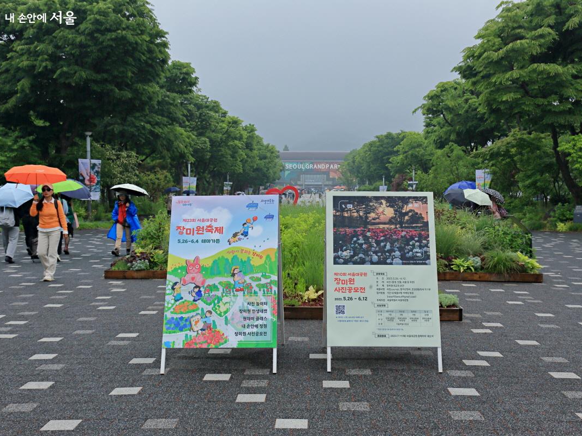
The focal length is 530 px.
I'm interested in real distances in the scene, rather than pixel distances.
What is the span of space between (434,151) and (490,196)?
33094mm

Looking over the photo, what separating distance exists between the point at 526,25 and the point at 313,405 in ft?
90.3

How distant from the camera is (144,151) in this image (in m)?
35.5

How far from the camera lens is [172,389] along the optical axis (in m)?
4.26

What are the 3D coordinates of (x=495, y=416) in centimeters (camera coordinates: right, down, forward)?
(143, 138, 371)

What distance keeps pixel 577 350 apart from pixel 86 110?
2789 cm

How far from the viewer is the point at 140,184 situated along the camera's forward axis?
3680 cm

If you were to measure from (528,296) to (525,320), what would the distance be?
1.83 metres

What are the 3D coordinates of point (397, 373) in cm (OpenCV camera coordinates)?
(93, 136, 467)

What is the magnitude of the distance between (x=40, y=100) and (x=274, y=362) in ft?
90.5

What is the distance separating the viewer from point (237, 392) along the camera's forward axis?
13.8ft

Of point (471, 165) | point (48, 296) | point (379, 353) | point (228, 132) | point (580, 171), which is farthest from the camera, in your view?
point (228, 132)

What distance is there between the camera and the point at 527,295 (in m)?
8.43

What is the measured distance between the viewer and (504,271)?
32.1 ft

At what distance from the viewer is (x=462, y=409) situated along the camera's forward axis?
3.85 m

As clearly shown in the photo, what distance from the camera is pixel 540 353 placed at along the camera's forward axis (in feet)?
17.1

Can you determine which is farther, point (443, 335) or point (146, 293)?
point (146, 293)

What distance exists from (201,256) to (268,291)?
0.66m

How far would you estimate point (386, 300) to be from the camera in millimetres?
4706

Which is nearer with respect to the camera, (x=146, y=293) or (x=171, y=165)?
(x=146, y=293)

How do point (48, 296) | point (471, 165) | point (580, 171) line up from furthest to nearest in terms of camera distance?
1. point (471, 165)
2. point (580, 171)
3. point (48, 296)

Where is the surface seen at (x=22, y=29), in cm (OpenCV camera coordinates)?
(-1409, -990, 2820)

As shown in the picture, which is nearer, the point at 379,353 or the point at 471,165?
the point at 379,353
